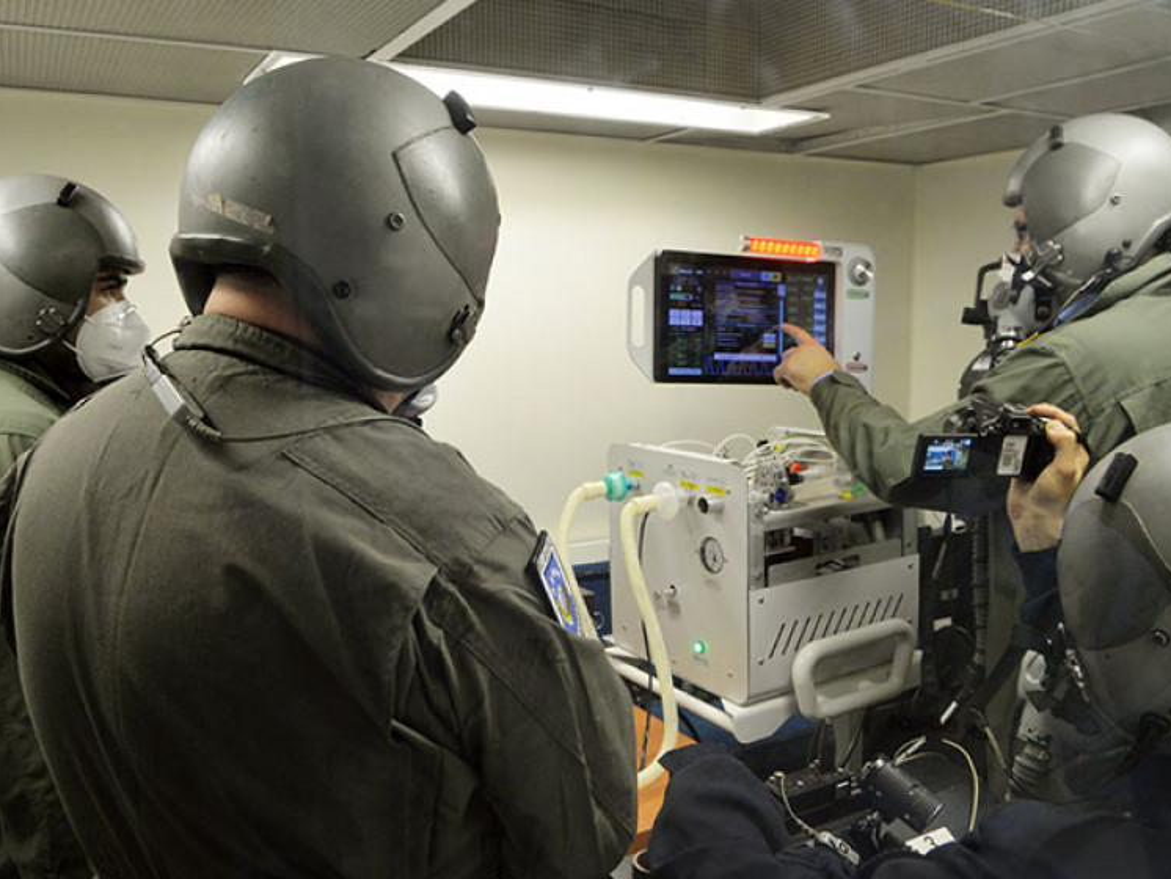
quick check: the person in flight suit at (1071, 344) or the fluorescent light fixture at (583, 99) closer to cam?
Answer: The person in flight suit is in front.
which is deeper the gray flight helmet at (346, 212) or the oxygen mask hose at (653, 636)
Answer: That's the oxygen mask hose.
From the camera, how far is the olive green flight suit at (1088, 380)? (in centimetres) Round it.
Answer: The depth is 144 cm.
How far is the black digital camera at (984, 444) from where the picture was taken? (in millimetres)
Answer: Looks like 1397 mm.
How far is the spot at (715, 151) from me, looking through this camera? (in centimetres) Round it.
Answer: 292 cm.
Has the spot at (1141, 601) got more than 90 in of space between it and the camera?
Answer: no
